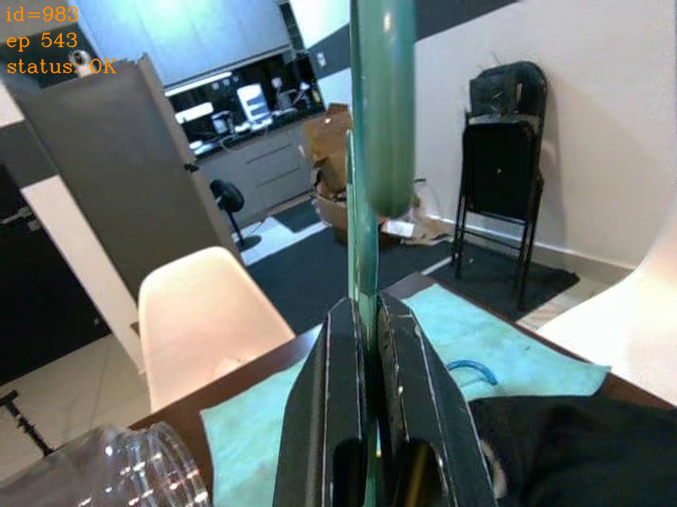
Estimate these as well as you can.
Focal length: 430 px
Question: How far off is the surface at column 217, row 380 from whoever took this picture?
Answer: Close to 59.7 cm.

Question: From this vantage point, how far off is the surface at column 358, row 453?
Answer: About 6.7 cm.

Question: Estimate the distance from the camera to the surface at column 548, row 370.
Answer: That's 41.5 cm.

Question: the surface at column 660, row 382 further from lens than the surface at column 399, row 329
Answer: yes

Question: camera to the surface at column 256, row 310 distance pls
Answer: I'd estimate 103.7 cm.

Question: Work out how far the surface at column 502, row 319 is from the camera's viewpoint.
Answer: The camera is 52.4 cm from the surface at column 502, row 319.

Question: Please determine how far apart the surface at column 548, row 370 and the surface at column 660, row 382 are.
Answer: Close to 41.1 cm.

